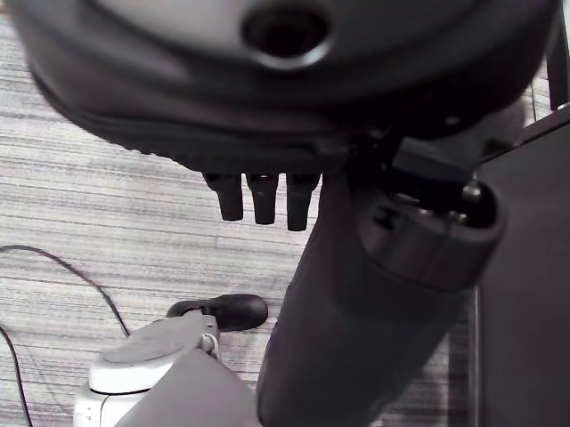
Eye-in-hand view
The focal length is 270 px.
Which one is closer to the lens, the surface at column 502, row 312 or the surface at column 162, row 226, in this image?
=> the surface at column 502, row 312
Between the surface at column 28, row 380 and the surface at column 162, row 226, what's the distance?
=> about 396 mm
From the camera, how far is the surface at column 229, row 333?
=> about 585 mm
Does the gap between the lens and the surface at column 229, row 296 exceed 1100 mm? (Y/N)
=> N
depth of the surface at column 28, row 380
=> about 538 mm
